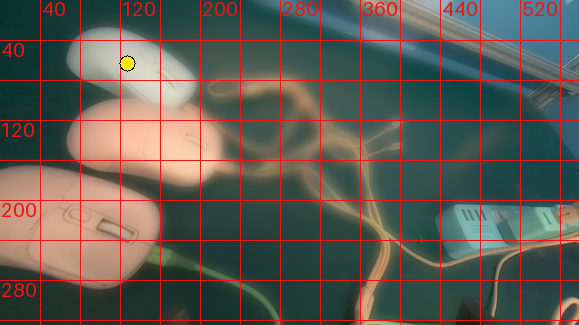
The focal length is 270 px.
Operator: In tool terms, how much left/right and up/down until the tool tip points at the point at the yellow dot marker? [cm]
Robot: Left 16.6 cm, then up 5.1 cm.
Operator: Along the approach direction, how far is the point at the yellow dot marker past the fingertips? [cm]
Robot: 17.4 cm.
